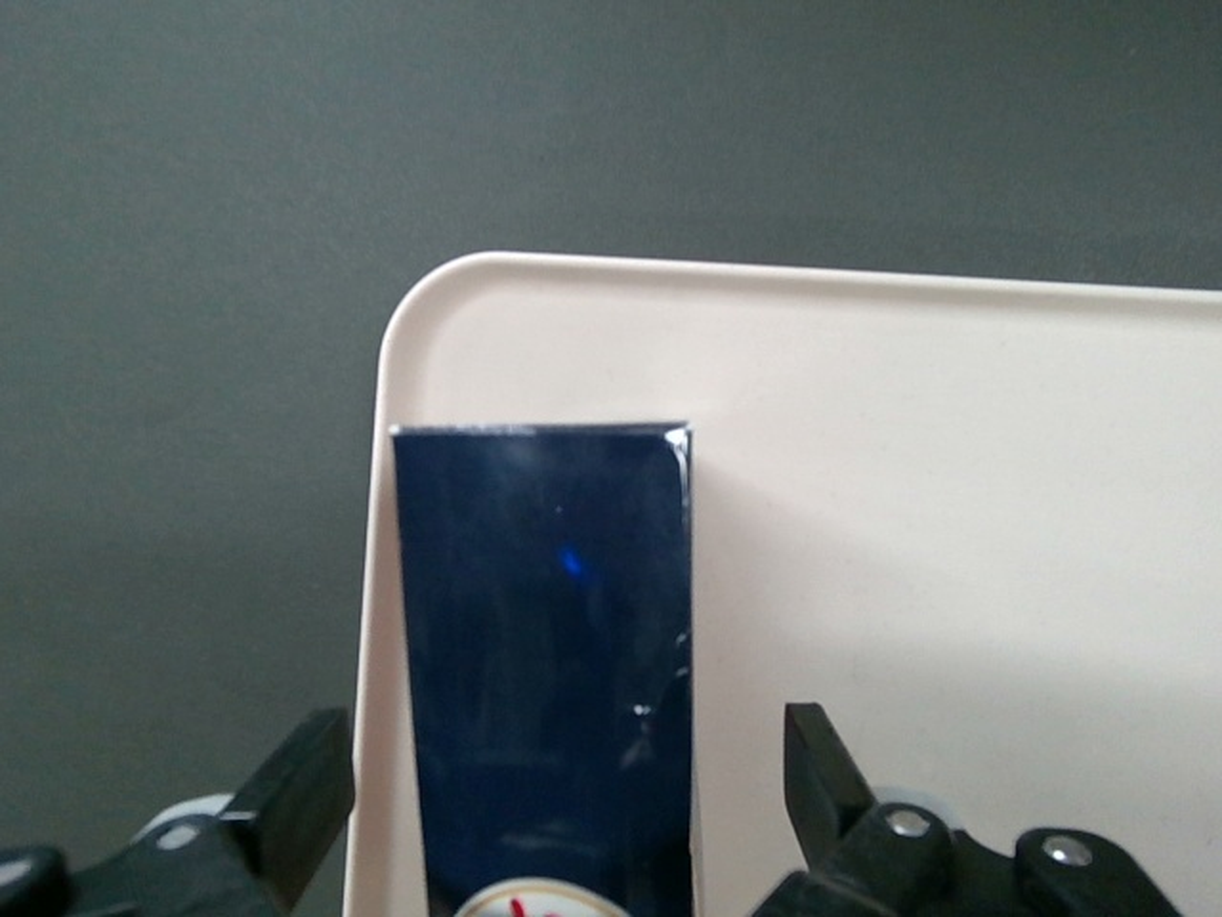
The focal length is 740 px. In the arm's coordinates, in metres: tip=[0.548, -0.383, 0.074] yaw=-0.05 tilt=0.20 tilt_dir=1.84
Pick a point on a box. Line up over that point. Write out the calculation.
Box: pixel (545, 652)
Going straight down, the gripper lands at: (561, 705)
Gap right in the image: about -0.001 m
Gap up in the image: about 0.014 m
Image right, in the arm's axes = (cos(yaw), sin(yaw)) = (cos(-0.05), sin(-0.05)) = (0.999, -0.050)
Image up, in the arm's axes = (-sin(yaw), cos(yaw)) = (0.050, 0.999)
Move = gap right * image right + gap up * image up = -0.001 * (0.999, -0.050) + 0.014 * (0.050, 0.999) = (0.000, 0.014) m
Target = tip + move = (0.548, -0.383) + (0.000, 0.014) = (0.548, -0.369) m
Length of the move = sqrt(0.000^2 + 0.014^2) = 0.014 m
Lined up before moving (within 0.02 m)? 0.014 < 0.02, so yes
